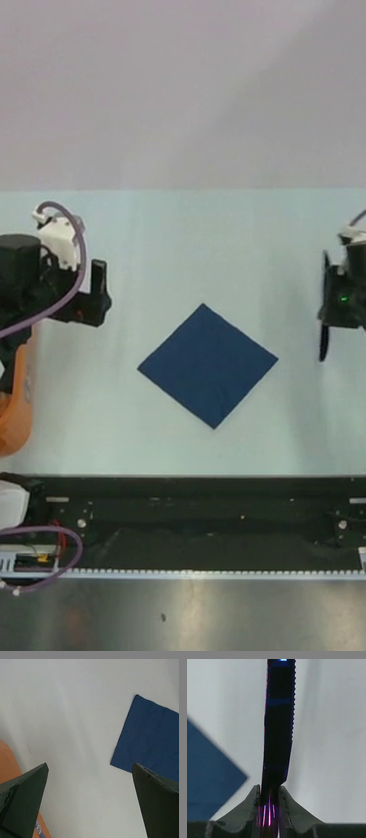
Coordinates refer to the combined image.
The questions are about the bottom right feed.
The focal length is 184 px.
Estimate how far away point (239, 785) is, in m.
0.283
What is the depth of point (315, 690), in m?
0.240
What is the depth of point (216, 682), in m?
0.263
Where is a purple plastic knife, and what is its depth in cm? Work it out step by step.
Location: (278, 720)
Edges: (263, 761), (289, 762)
Span in the image = sqrt((289 - 263)**2 + (762 - 761)**2) = 26 px
True span ~ 1.9 cm
Depth = focal length * true span / span in the image = 184 * 1.9 / 26 = 13.4 cm
